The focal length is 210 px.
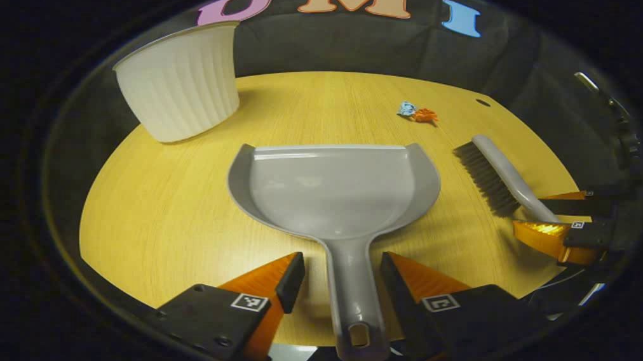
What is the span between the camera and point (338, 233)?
165mm

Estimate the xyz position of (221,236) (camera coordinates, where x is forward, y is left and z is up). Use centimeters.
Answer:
(16.1, 9.3, -5.7)

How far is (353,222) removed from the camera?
0.565 ft

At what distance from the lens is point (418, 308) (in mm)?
66

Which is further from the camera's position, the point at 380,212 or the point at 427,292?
the point at 380,212

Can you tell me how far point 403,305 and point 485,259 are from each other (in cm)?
12.4

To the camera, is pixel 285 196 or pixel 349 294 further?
pixel 285 196

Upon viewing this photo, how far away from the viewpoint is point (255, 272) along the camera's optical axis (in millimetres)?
107

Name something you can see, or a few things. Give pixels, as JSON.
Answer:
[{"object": "dustpan", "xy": [335, 188]}, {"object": "broom", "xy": [497, 175]}]

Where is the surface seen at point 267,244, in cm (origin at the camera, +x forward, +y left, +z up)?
(15.9, 4.7, -6.1)

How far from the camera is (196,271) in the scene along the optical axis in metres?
0.137

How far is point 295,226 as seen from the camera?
171 mm

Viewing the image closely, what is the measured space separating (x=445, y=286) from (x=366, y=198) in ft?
0.392

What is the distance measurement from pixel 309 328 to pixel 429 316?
10.0 cm

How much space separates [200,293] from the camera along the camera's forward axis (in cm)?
7.1

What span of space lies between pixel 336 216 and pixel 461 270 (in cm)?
13.0

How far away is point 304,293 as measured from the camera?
0.131 meters
